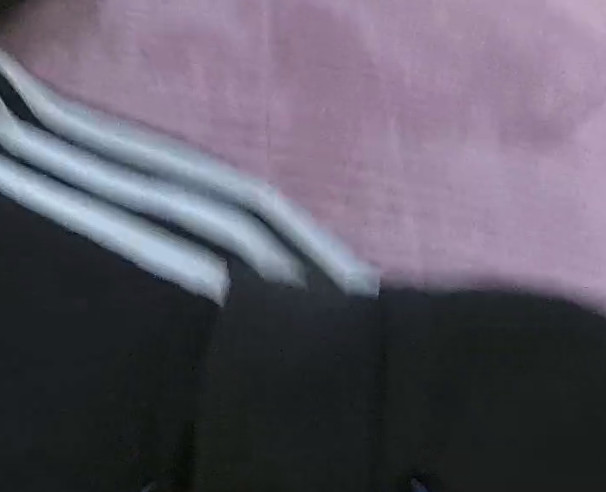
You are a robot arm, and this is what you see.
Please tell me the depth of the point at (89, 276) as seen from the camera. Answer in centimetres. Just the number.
18.9
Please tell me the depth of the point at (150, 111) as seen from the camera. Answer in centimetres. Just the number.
26.1
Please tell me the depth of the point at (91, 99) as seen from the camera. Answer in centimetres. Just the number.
25.5
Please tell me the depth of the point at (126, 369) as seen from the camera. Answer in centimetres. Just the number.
17.3
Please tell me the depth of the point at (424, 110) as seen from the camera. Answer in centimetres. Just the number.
33.2
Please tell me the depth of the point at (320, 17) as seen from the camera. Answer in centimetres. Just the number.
36.1
